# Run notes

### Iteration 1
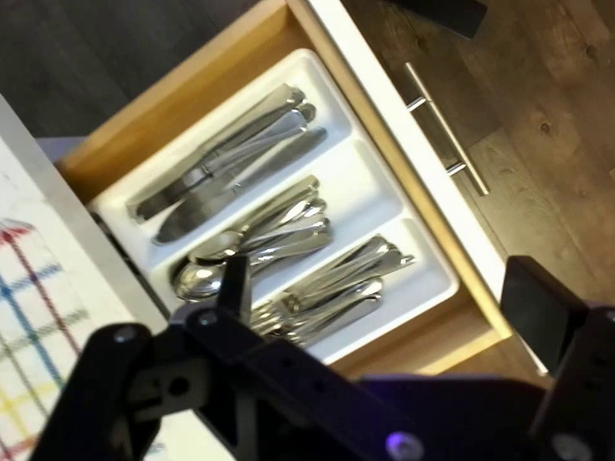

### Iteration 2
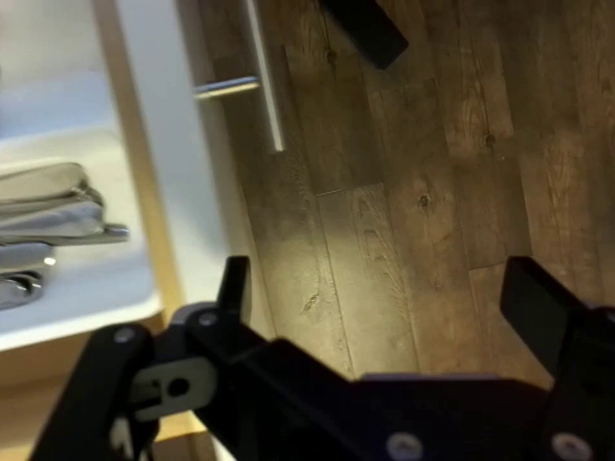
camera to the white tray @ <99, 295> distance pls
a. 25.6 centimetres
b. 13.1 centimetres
a

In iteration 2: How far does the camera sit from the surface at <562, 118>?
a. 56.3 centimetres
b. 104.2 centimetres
b

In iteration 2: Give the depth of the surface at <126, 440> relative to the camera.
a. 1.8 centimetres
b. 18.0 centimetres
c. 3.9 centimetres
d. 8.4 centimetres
d

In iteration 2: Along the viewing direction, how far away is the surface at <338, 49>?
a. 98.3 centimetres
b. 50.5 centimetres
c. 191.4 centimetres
a

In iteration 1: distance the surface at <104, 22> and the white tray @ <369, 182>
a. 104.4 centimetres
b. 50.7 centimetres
a

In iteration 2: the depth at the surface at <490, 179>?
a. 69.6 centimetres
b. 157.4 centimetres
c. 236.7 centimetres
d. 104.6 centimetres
d

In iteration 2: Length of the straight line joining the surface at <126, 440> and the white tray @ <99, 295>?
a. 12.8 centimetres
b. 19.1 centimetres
b

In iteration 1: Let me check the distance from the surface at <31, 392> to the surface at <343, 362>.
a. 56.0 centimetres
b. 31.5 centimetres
b

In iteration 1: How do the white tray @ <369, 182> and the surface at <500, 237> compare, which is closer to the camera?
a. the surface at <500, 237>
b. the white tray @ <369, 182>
b

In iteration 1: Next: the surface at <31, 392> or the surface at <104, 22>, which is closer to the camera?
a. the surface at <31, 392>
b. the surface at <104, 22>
a

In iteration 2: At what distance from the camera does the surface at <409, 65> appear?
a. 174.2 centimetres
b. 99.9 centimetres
b

